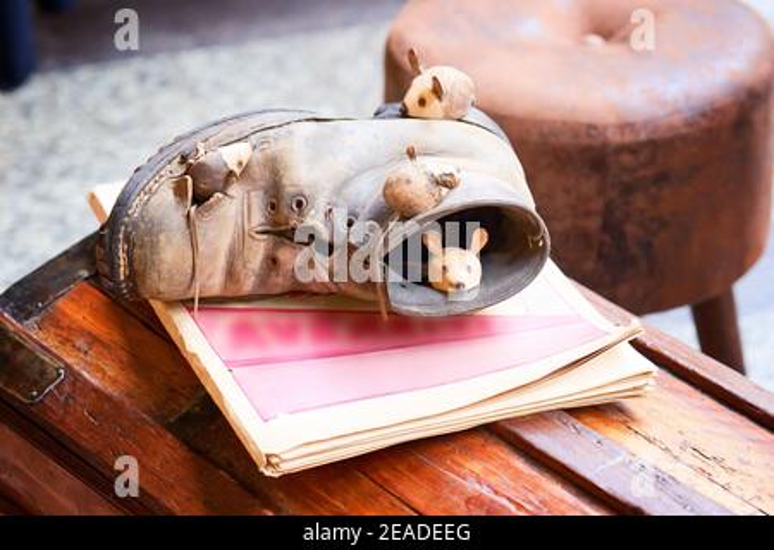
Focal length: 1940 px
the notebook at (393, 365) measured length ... 272 millimetres
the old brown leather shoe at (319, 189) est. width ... 104 millimetres
